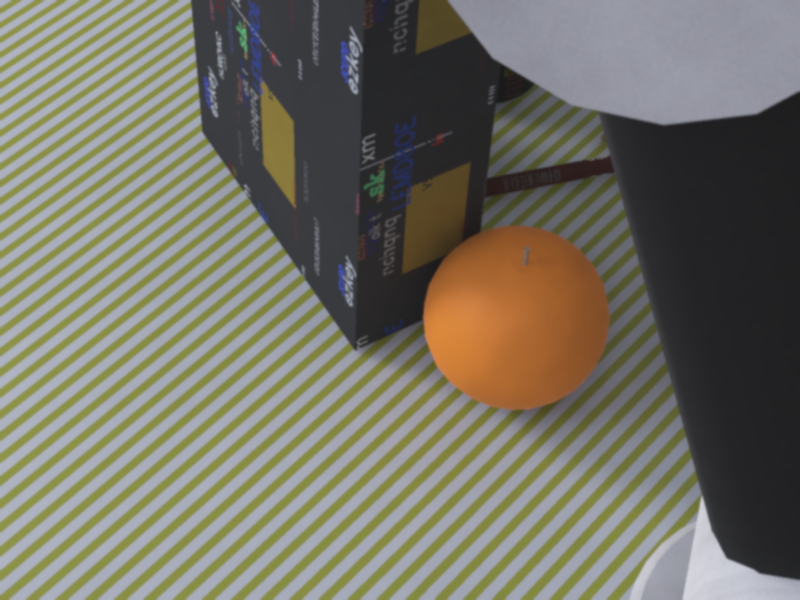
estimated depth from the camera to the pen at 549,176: 31.3in
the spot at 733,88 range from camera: 13.4in
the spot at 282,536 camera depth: 26.6in
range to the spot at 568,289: 26.4in
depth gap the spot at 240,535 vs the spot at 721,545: 5.5in
